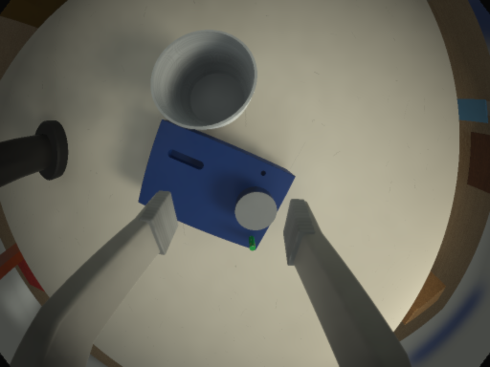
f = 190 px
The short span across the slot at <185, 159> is 8 millimetres.
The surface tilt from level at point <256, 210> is 0°.
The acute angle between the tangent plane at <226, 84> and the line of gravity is 90°.
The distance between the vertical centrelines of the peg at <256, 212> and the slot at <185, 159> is 74 millimetres.
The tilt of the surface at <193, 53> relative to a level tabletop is 88°.
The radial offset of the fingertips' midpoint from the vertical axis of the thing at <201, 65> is 79 millimetres.
